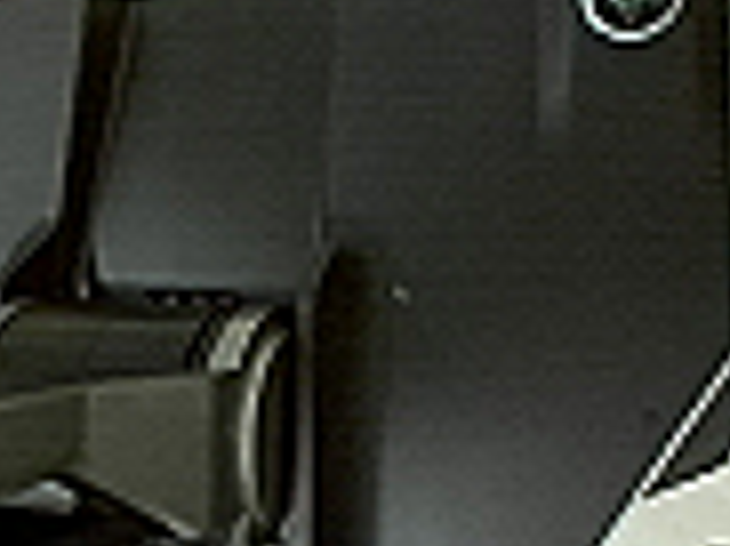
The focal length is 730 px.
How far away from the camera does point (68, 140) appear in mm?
491

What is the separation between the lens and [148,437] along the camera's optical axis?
30.0 centimetres

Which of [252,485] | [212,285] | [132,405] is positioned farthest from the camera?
[212,285]

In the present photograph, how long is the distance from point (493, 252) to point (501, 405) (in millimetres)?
81

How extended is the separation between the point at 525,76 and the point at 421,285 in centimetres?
13.0

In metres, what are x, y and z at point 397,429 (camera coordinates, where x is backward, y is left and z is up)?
(-0.390, -0.017, -0.083)

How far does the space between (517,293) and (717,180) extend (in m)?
0.12

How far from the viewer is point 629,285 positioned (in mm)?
376

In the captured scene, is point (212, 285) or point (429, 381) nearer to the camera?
point (429, 381)

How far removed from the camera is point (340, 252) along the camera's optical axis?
410 millimetres

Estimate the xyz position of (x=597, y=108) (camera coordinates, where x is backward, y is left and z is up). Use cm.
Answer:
(-38.9, -12.5, 8.9)

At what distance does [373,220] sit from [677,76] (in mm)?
179

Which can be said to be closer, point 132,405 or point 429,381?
point 132,405

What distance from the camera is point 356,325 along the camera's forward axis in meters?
0.40

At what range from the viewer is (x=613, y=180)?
38.4cm

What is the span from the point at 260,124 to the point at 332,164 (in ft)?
0.28

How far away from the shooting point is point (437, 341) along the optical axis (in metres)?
0.39

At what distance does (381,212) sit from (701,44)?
19.1 centimetres

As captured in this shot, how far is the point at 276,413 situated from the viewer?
1.205ft

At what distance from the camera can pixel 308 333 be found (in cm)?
39.9

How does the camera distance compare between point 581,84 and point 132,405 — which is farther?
point 581,84

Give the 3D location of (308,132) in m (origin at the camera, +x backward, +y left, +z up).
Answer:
(-0.466, 0.036, 0.091)

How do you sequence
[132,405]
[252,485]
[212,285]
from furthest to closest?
[212,285] → [252,485] → [132,405]
